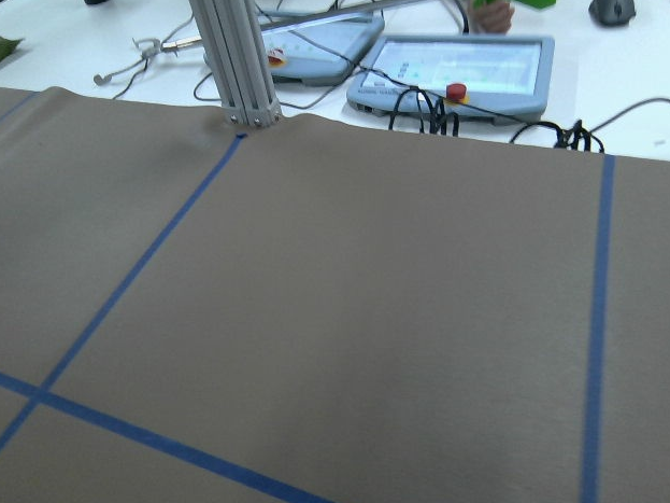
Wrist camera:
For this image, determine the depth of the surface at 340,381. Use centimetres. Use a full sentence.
Relative to the camera, the surface at 340,381 sits at a depth of 36.7 cm.
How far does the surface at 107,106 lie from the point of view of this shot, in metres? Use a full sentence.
Looking through the camera, the surface at 107,106 is about 0.699 m away.
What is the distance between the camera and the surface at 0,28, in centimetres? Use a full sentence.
Seen from the camera, the surface at 0,28 lies at a depth of 127.6 cm.
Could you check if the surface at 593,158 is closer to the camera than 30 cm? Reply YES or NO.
NO.
